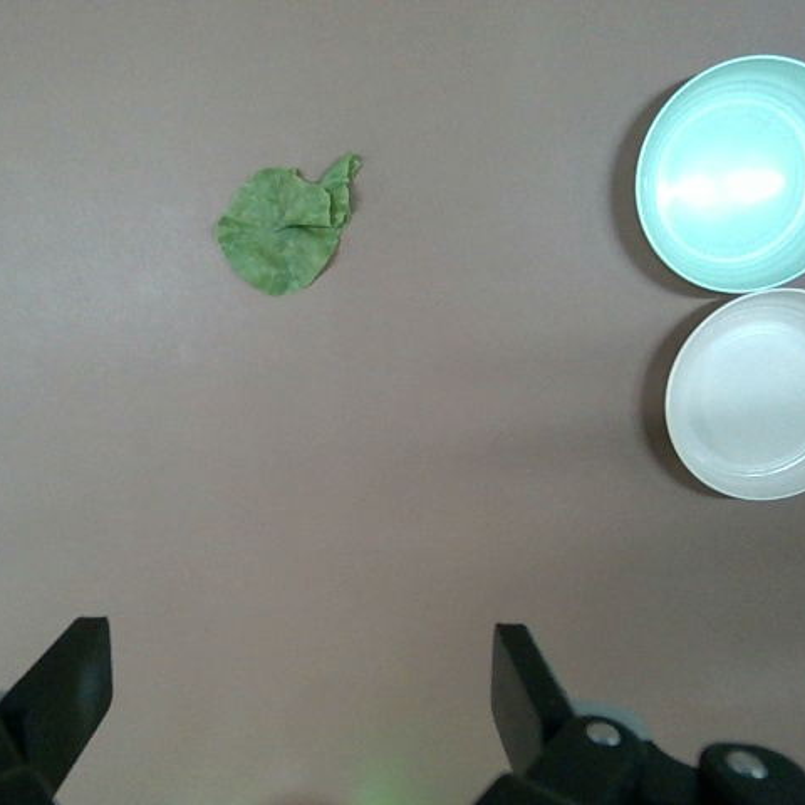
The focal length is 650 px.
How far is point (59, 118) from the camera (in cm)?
58.6
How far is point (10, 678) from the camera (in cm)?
68.1
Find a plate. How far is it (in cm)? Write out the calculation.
Position in the image: (772, 378)
Opposite edges: (770, 290), (770, 498)
Size in the image = 498 − 290 = 208 px
True size ≈ 19.7 cm
Depth = focal length × true size ÷ size in the image = 650 × 19.7 ÷ 208 = 61.6 cm
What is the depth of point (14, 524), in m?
0.653
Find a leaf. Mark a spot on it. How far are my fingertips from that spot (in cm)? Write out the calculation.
Where the fingertips would meet: at (303, 655), depth ≈ 16.4 cm
Leaf: at (280, 227), depth ≈ 59.3 cm
Forward = object depth − fingertip depth = 59.3 − 16.4 = 42.9 cm
Right of the fingertips ≈ -4.7 cm
Down from the fingertips ≈ -22.9 cm
Straight-line distance = √(forward² + right² + down²) = √(42.9² + (-4.7)² + (-22.9)²) = 48.9 cm
